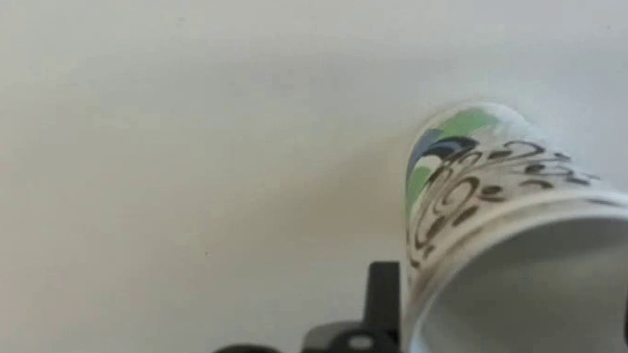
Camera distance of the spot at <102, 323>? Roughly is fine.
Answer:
12 inches
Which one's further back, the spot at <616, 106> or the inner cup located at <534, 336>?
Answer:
The spot at <616, 106>
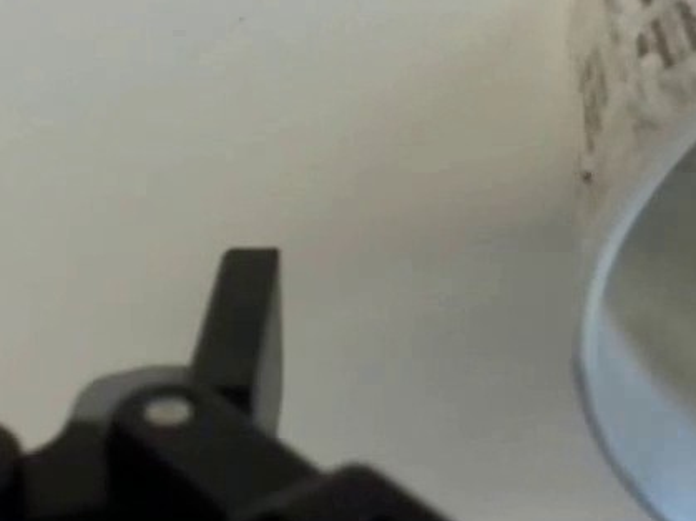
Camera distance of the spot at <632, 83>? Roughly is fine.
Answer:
7 inches
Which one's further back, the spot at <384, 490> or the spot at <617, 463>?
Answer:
The spot at <617, 463>
